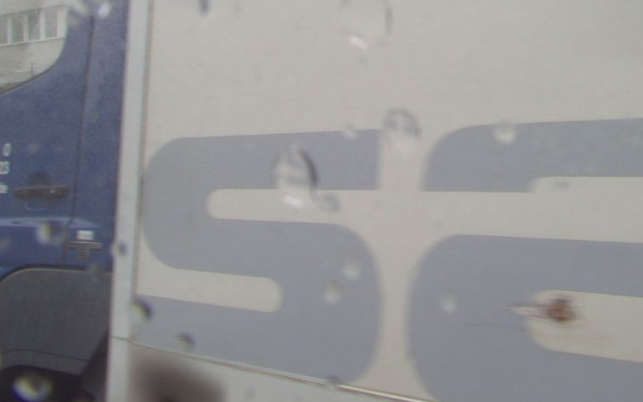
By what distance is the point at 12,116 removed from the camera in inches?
88.9

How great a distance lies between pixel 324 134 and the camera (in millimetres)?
1634

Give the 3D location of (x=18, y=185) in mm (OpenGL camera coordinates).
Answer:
(-920, 47, -2197)

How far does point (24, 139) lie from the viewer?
2.22 meters

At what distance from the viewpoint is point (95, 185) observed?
1.98 m

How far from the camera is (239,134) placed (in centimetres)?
141

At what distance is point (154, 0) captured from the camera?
170cm

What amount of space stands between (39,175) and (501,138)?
4.90 ft

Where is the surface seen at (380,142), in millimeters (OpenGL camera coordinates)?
(134, 129, -1595)

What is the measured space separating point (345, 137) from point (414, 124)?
15 cm

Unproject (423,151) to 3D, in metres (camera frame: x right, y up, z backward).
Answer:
(0.23, 0.11, -1.56)

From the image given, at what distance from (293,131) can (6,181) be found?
1.08 meters

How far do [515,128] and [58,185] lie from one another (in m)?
1.40

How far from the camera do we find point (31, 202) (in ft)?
7.10

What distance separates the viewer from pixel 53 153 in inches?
83.5

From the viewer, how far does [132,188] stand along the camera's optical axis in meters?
1.91
